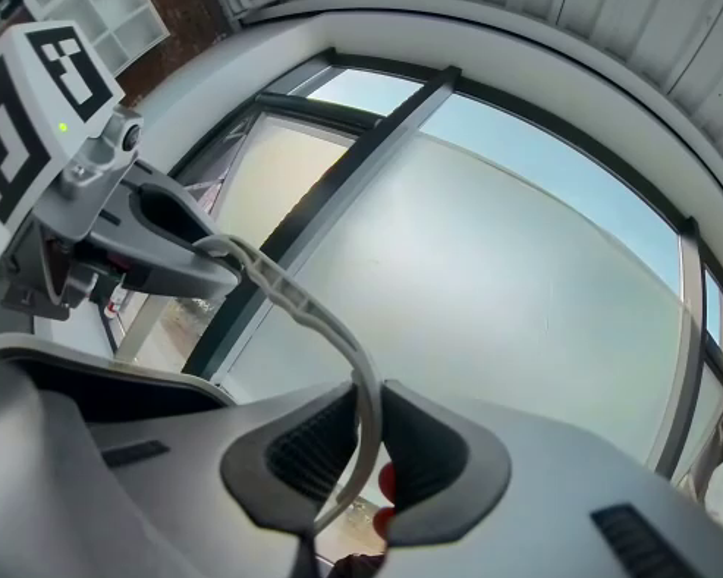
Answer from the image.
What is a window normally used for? It lets daylight into a room while keeping the weather out.
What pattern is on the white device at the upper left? Black-and-white blocky square markers
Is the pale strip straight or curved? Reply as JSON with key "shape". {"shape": "curved"}
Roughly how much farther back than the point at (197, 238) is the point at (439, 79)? 65.2 cm
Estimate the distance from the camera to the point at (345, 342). 10.9 cm
